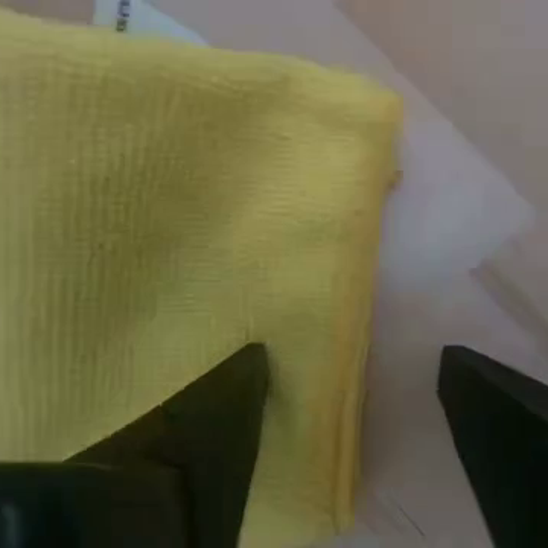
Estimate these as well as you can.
Prompt: aligned with the cloth at (142,189) within 3 cm? Reply YES or NO.
Response: NO

Prompt: How far should I advance the hand so its fingertips are level with the cloth at (142,189)? Roughly is fine. Tell me briefly.
Response: Roughly 1 cm.

